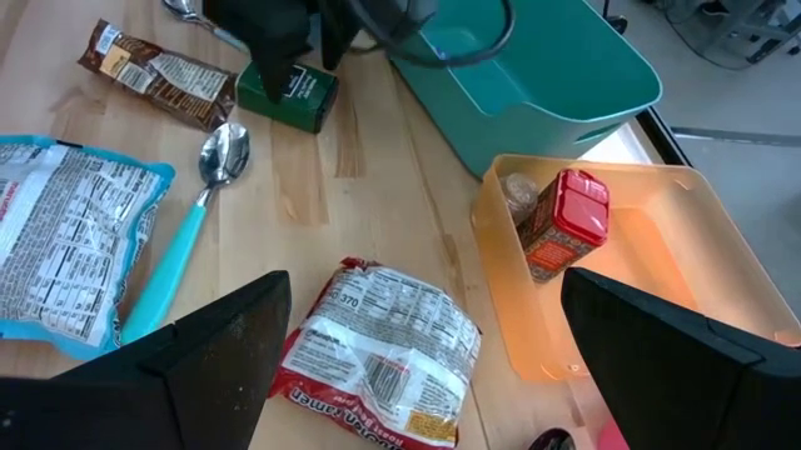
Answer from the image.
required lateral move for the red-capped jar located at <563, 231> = right
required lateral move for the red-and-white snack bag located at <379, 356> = left
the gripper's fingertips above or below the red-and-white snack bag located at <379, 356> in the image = above
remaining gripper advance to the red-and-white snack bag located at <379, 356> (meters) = 0.121
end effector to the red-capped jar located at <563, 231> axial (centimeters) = 19.6
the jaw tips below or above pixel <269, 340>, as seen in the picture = above
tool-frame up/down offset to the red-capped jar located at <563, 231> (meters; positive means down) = 0.062
